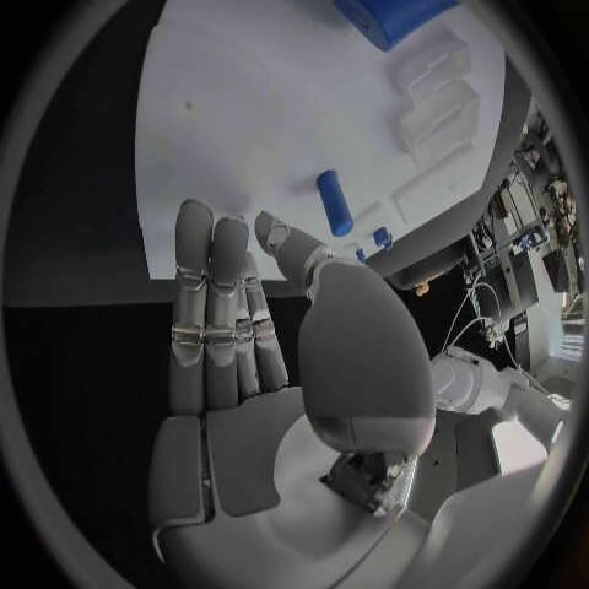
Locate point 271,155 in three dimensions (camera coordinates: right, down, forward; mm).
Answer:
(-12, -74, 95)

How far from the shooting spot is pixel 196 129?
6.4cm

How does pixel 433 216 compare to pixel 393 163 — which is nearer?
pixel 393 163

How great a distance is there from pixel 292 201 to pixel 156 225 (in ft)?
0.40

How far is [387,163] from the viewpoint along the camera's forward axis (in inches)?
4.65

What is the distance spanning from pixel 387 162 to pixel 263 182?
11.2 cm

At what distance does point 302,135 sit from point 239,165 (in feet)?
0.14

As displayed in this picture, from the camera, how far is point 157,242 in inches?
4.97

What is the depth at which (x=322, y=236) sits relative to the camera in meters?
0.22

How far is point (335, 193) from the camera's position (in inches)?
4.44

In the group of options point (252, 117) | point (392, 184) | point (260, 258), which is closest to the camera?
point (252, 117)

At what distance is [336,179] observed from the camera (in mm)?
116

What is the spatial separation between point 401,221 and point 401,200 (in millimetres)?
67

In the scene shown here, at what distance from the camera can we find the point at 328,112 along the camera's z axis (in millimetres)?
75

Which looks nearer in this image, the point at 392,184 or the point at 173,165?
the point at 173,165

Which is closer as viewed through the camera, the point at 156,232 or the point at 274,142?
the point at 274,142

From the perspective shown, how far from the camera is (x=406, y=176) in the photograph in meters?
0.13

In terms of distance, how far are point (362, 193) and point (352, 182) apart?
0.082ft

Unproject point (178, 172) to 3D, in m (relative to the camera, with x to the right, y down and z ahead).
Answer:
(-0.071, -0.062, 0.081)

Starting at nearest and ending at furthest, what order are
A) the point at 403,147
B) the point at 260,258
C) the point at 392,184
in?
the point at 403,147
the point at 392,184
the point at 260,258

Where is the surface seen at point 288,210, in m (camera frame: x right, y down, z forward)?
(-0.001, -0.065, 0.153)

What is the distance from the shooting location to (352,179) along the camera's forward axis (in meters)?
0.13

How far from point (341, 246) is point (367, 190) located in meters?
0.12
